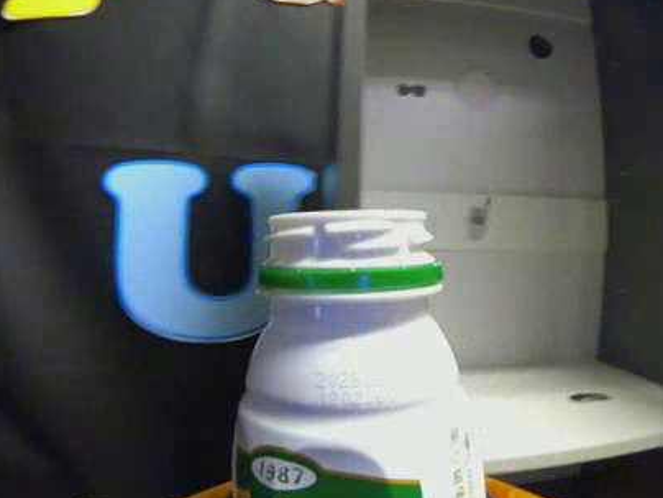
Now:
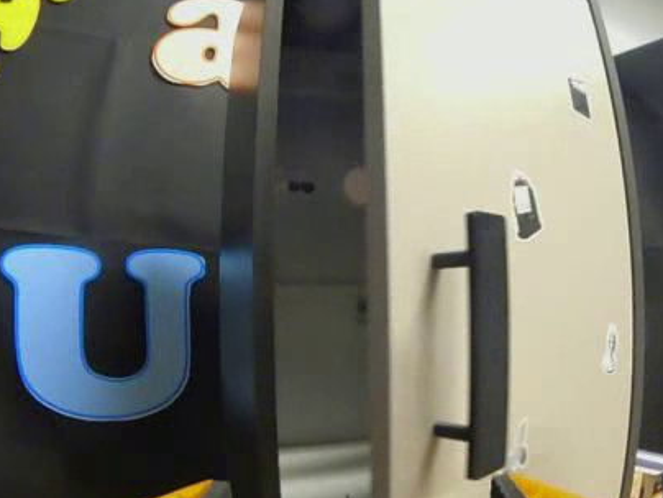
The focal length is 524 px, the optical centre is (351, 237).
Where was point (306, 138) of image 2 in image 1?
[406, 43]
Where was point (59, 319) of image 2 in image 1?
[163, 236]
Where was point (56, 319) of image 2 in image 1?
[159, 236]
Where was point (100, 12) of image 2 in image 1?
out of view
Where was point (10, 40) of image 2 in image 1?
out of view
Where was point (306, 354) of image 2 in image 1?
hidden
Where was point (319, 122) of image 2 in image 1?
[420, 27]
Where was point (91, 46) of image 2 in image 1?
out of view
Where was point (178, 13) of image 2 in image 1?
out of view
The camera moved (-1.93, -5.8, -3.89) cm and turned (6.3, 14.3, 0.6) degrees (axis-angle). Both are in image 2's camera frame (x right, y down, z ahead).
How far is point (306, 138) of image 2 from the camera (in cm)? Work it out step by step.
Match in image 1: (406, 43)
Lens distortion: too large to triangulate
Depth by eye ≈ 70.7 cm
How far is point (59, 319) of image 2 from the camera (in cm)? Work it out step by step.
Match in image 1: (163, 236)
Lens distortion: too large to triangulate
Depth by eye ≈ 67.0 cm
